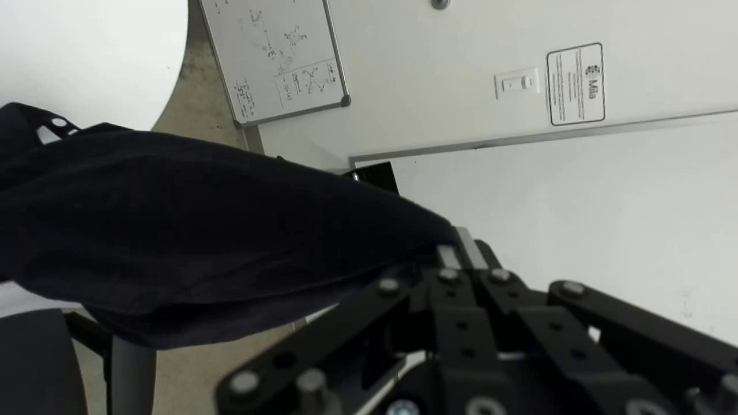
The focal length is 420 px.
Of the spot at (660, 140) and the spot at (381, 27), the camera is closer to the spot at (660, 140).
Measured from the camera, the spot at (186, 364) is 5.6 ft away.
The photo places the spot at (204, 31) at a depth of 6.0 ft.
The camera is separated from the spot at (680, 385) by 0.3 ft.
Taking depth into account, the spot at (381, 27) and the spot at (560, 271) are 3.3 ft apart.
